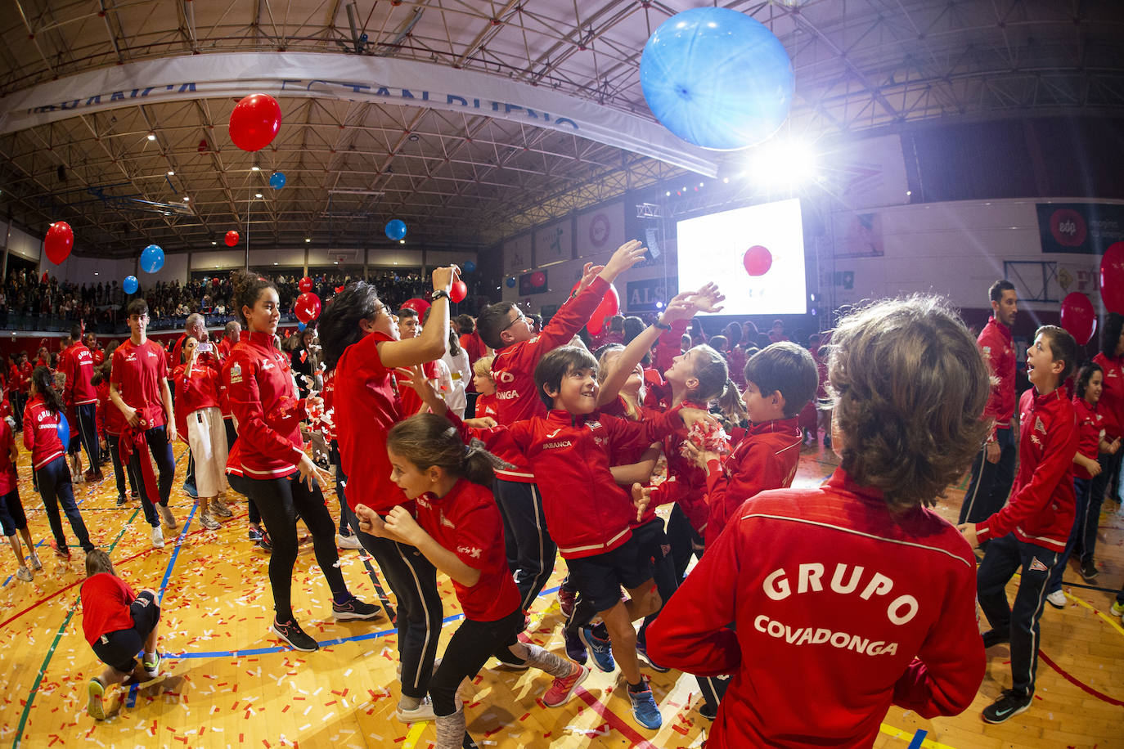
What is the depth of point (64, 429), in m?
4.258
